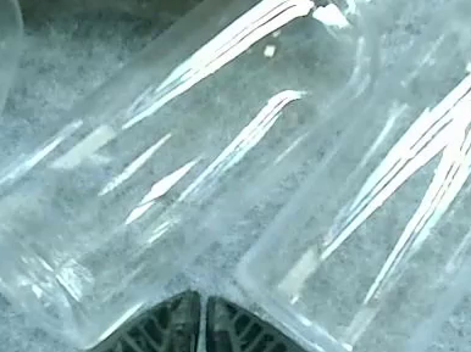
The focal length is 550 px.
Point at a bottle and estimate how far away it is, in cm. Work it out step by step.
Pixel: (84, 225)
Edges: (144, 49), (255, 184)
Size in the image = sqrt((255 - 144)**2 + (184 - 49)**2) = 175 px
True size ~ 4.7 cm
Distance from the camera = focal length * true size / size in the image = 550 * 4.7 / 175 = 14.8 cm
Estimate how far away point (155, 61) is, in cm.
14.7
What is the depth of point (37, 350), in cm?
13.4
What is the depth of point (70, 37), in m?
0.147
